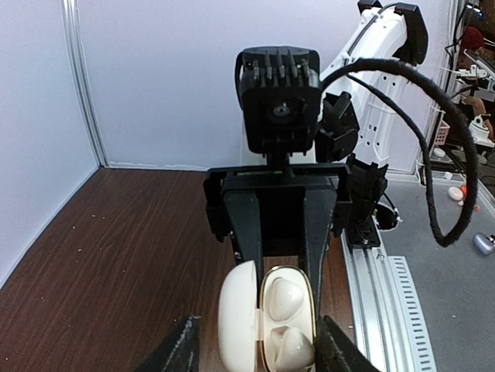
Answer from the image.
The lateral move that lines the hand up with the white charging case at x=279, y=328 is 0.009 metres right.
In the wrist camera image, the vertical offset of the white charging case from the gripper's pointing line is 0.005 metres down.
